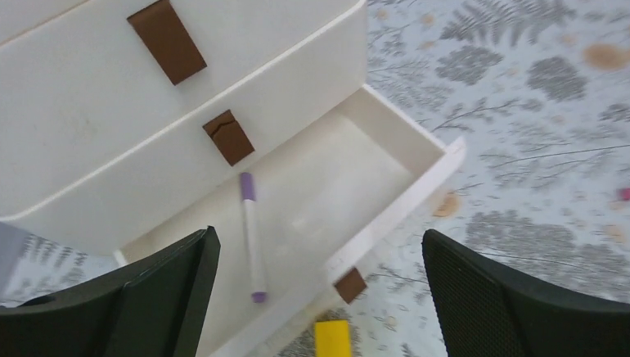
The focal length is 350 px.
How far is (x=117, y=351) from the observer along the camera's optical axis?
0.253 feet

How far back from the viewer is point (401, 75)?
0.398 metres

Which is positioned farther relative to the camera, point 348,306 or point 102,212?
point 348,306

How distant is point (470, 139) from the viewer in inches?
13.68

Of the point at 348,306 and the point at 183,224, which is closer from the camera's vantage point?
the point at 348,306

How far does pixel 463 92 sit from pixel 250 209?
10.04 inches

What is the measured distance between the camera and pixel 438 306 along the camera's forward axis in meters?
0.126

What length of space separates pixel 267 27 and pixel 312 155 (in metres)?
0.169

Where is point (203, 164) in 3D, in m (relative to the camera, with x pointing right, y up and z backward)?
(-0.077, 0.010, -0.244)

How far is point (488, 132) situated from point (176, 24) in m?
0.301

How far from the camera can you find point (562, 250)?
0.938 feet

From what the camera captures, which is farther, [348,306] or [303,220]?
[303,220]

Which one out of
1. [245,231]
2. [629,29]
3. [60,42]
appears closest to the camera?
[60,42]

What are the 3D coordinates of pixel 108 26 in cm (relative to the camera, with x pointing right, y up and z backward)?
(-8.8, 6.4, -15.2)

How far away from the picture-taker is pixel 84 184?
0.202 metres

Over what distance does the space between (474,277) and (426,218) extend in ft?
0.752

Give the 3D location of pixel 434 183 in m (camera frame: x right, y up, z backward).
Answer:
(0.086, -0.004, -0.250)

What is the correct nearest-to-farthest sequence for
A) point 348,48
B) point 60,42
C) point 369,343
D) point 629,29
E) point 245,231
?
point 60,42
point 348,48
point 369,343
point 245,231
point 629,29

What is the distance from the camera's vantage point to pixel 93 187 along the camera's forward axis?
0.208 meters

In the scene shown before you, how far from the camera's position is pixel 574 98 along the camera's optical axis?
35.2 centimetres

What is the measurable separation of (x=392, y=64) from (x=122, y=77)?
1.017 ft

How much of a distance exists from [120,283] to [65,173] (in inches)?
5.47

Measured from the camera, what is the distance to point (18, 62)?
0.470 feet
